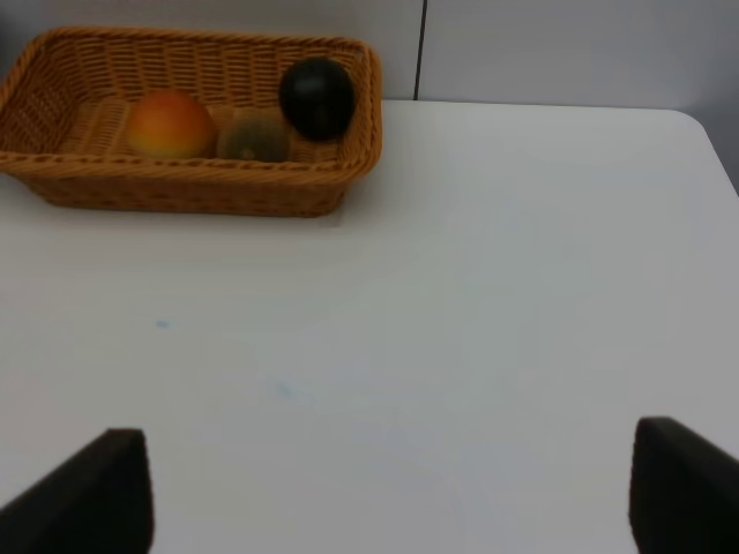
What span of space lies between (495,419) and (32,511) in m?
0.333

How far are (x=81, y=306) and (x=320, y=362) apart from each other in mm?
160

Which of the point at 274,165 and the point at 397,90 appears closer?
the point at 274,165

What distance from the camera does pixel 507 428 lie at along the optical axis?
395 mm

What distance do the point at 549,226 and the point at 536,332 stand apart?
0.103 m

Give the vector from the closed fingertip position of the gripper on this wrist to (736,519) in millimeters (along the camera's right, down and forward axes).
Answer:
(45, 2, -25)

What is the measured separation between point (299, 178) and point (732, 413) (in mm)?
293

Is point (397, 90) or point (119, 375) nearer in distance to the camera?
point (119, 375)

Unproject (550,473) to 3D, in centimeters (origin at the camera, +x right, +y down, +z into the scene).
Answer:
(9.8, 10.4, 37.7)

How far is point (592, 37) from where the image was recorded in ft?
1.847

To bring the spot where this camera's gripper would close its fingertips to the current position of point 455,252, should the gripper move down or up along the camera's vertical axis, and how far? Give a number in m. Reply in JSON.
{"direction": "up", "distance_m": 0.051}

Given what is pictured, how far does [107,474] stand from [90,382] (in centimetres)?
32.8

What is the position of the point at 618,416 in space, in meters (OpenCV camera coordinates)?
(0.144, 0.077, 0.403)

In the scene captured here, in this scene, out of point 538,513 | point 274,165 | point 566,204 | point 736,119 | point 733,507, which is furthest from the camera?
point 736,119

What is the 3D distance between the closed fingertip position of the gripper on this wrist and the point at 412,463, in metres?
0.269

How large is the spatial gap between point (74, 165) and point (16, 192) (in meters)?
0.108

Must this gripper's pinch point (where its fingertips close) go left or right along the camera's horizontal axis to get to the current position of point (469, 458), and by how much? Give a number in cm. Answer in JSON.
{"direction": "right", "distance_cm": 5.1}

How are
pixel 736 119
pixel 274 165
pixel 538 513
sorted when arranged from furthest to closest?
pixel 736 119, pixel 274 165, pixel 538 513

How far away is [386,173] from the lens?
54.8cm

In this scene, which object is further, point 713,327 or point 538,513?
point 713,327

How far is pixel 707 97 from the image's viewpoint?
60.4 centimetres

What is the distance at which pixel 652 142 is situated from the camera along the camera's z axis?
0.582 meters

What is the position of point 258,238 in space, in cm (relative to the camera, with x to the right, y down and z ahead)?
(-7.8, -3.1, 49.5)

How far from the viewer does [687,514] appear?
4.18 inches

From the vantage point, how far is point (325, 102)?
0.501 meters

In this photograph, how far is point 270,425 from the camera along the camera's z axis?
15.48 inches

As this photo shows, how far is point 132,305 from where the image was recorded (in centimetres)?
45.1
